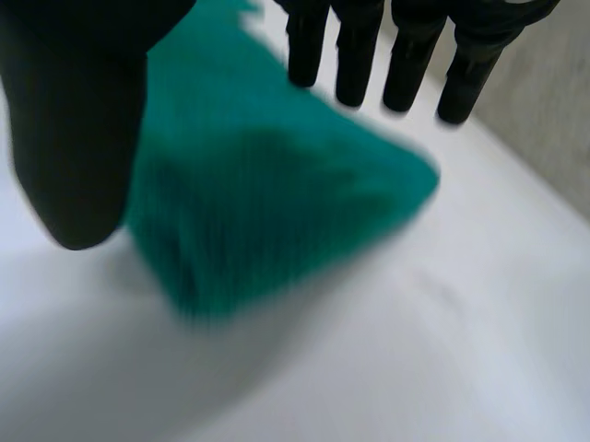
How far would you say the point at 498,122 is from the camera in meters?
0.632

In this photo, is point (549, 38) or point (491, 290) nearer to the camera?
point (491, 290)

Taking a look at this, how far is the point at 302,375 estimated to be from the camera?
0.189 m

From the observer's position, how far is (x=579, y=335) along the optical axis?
0.280m

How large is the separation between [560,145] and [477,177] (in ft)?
0.933

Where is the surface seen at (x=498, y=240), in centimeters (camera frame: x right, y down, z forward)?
(18.4, 2.0, 32.2)

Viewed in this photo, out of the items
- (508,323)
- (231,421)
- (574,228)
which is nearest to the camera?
(231,421)

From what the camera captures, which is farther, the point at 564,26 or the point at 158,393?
the point at 564,26

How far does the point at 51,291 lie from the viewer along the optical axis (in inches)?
7.24

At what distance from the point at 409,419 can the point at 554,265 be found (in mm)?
258

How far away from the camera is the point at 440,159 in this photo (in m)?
0.382

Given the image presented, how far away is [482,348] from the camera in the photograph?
0.237 m

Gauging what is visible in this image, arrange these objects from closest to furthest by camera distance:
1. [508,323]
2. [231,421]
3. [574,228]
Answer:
[231,421] → [508,323] → [574,228]

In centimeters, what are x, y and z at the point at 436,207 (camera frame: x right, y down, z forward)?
(12.4, -0.9, 31.0)

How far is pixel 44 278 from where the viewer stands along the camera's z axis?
7.35 inches

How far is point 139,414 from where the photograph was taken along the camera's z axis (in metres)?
0.163

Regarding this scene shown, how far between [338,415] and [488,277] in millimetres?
169

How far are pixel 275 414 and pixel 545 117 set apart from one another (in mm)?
641

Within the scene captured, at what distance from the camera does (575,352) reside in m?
0.263

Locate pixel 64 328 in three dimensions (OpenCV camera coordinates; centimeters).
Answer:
(-11.1, 5.4, 17.6)

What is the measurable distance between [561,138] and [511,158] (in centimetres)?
8.5

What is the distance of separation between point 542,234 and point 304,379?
13.64 inches

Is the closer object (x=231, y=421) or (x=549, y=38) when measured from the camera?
(x=231, y=421)
